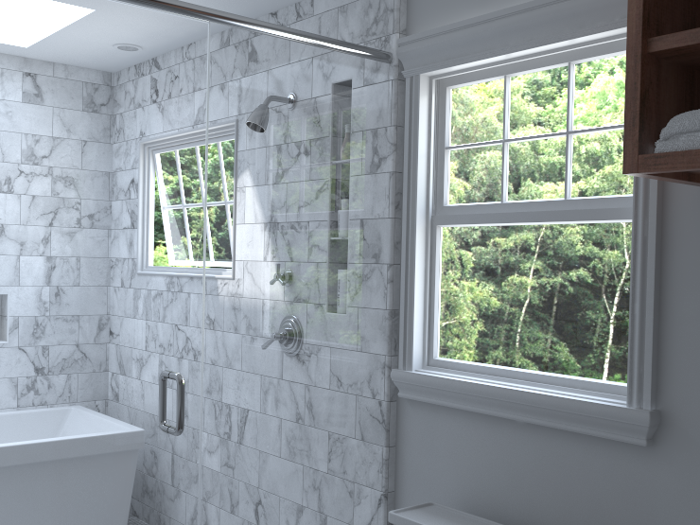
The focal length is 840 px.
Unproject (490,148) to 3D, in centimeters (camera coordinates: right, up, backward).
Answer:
(258, 210, -1539)

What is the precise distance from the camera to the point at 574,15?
2360 millimetres

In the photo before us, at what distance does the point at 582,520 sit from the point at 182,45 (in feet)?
19.1

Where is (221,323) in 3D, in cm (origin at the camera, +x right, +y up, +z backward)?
(-89, -43, -588)

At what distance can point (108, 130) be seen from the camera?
282 inches

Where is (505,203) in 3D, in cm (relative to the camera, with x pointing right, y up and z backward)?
(50, 19, -269)

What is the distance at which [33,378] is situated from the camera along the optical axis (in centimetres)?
593

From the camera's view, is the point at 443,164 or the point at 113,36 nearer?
the point at 443,164

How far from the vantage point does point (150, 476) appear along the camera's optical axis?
5742 mm

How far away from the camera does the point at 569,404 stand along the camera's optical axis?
233cm

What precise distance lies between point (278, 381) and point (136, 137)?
8.63 ft

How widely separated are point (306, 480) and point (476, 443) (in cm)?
286

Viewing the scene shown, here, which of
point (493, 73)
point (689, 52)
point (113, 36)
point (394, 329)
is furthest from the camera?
point (113, 36)

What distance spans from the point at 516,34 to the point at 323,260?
3639 millimetres

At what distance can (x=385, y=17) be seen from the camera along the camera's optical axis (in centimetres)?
300

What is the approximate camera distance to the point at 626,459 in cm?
224

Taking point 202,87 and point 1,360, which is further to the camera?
point 202,87

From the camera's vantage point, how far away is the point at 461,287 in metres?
15.0

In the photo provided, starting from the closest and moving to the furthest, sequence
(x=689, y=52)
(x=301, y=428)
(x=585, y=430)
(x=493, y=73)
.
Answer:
(x=689, y=52), (x=585, y=430), (x=493, y=73), (x=301, y=428)

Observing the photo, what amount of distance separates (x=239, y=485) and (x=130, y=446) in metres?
0.75

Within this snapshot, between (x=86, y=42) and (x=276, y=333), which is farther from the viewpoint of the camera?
(x=86, y=42)

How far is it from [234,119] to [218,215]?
30.9 inches

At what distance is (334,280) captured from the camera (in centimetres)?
602
